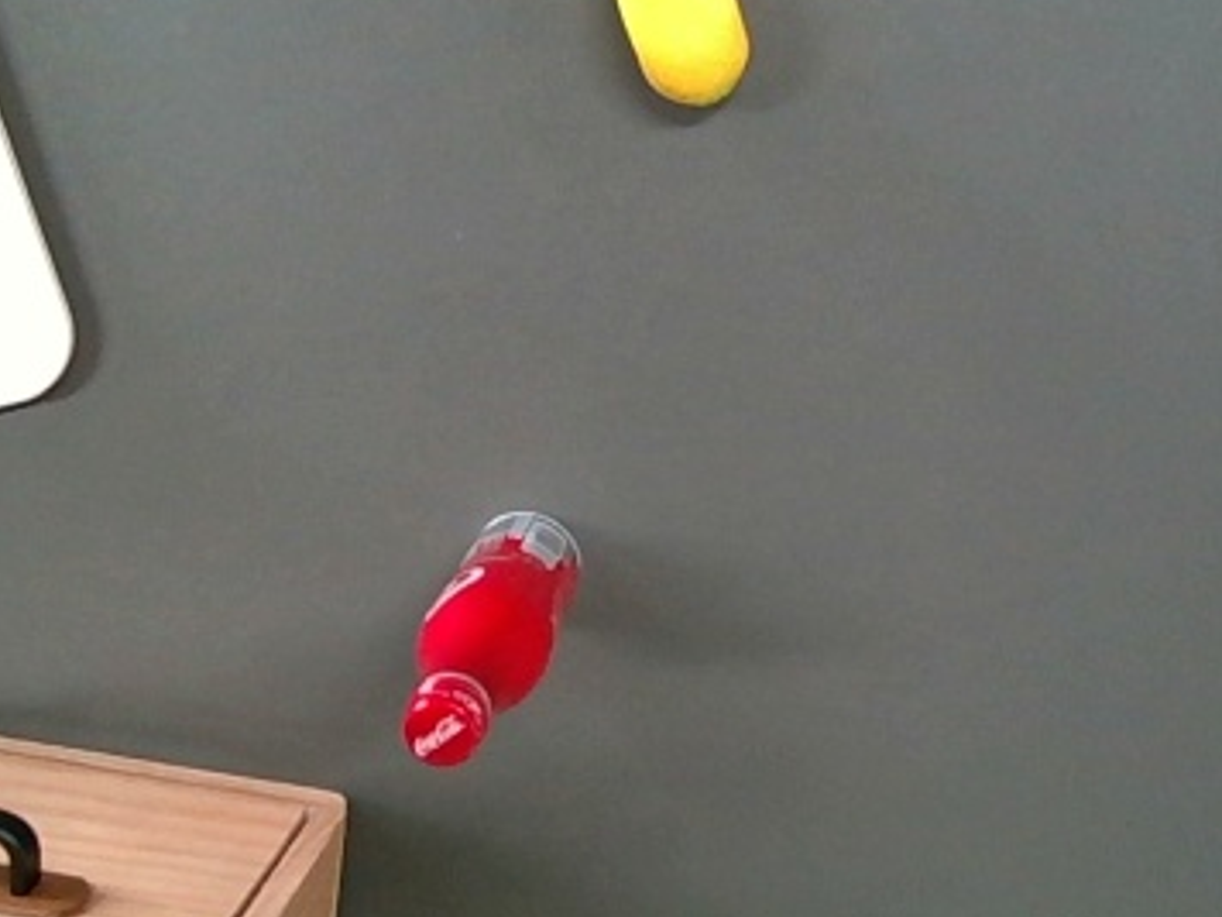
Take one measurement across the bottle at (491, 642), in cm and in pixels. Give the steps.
Physical size ≈ 5.1 cm
Edges: (433, 603), (541, 676)
Size in the image = √((541 − 433)² + (676 − 603)²) = 130 px
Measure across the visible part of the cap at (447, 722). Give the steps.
Physical size ≈ 3.0 cm
Edges: (447, 674), (447, 764)
Size in the image = 764 − 674 = 90 px
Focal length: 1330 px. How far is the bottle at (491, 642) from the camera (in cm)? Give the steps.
Distance from the camera = focal length × physical size / size in the image = 1330 × 5.1 / 130 = 52.2 cm
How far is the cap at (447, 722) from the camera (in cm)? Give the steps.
Distance from the camera = focal length × physical size / size in the image = 1330 × 3.0 / 90 = 44.3 cm
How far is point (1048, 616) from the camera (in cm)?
63.3
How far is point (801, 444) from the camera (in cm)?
61.6
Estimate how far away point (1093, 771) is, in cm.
65.2
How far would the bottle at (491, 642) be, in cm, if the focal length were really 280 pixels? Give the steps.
Distance from the camera = focal length × physical size / size in the image = 280 × 5.1 / 130 = 11.0 cm
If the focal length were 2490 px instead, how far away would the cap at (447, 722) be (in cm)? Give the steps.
Distance from the camera = focal length × physical size / size in the image = 2490 × 3.0 / 90 = 83.0 cm
